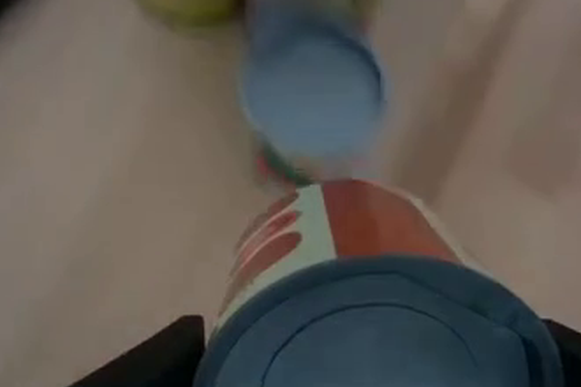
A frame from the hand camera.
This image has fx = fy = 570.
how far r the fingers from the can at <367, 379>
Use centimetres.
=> About 1.6 centimetres from the can at <367, 379>.
